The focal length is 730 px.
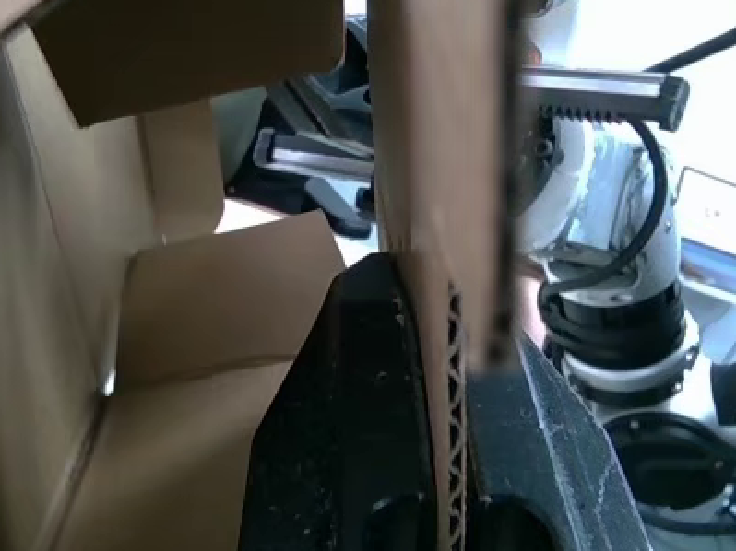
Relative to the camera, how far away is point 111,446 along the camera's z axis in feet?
0.47

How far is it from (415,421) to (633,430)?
1.052 feet

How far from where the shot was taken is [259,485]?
0.209ft

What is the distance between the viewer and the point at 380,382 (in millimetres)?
70

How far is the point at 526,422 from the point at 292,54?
0.08 meters

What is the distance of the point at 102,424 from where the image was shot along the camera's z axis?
150 mm

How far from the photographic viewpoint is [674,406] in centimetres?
35.8

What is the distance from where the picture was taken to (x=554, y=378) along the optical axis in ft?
0.25

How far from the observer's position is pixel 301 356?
0.08 m

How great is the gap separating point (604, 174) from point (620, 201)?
0.02 metres

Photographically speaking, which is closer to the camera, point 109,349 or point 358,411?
point 358,411

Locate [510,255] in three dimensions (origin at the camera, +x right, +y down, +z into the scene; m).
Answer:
(0.010, -0.002, 0.055)

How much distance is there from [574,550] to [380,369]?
23mm

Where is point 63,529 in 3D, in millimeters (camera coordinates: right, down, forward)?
(-51, 42, 121)

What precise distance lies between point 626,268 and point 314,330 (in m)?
0.25

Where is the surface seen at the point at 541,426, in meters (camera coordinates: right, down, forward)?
(0.016, 0.014, 0.068)

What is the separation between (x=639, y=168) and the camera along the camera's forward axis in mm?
280

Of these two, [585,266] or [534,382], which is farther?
[585,266]

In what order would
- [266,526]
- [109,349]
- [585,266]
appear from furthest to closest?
[585,266] > [109,349] > [266,526]

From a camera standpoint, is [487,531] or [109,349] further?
[109,349]

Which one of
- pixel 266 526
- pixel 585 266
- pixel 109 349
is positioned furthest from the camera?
pixel 585 266

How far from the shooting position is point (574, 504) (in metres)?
0.07
